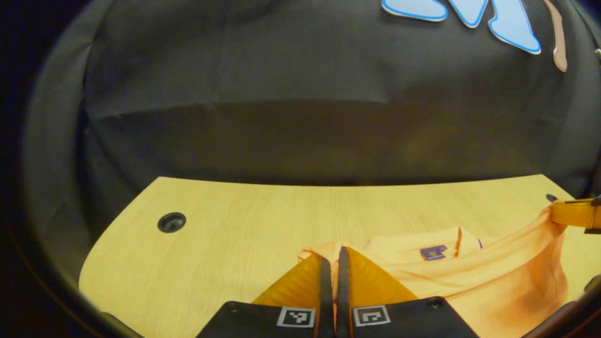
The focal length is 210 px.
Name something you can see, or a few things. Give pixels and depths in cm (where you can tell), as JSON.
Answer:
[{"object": "collar", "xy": [437, 246], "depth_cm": 24.1}, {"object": "table", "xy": [228, 236], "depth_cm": 29.0}, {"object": "shirt", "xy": [490, 282]}]

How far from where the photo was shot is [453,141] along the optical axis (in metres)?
0.340

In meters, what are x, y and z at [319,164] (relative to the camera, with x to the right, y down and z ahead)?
(0.035, -0.009, 0.398)

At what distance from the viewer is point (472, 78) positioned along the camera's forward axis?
258 mm

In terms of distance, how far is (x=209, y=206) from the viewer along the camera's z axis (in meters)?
0.354

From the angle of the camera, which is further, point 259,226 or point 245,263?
point 259,226

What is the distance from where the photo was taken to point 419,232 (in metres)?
0.276

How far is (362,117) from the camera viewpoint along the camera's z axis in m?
0.338

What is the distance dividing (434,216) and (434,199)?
5.7cm

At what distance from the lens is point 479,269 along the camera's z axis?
165mm

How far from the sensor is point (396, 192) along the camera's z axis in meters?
0.375

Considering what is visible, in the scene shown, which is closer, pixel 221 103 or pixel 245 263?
pixel 245 263

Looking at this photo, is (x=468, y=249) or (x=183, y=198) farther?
(x=183, y=198)

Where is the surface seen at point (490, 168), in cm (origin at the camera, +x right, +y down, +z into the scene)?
(47.8, 0.8, 36.6)

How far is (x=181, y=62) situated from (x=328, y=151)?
0.357m

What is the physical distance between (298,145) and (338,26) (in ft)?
0.819

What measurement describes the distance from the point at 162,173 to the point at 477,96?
2.451 ft

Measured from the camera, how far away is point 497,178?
0.382 metres
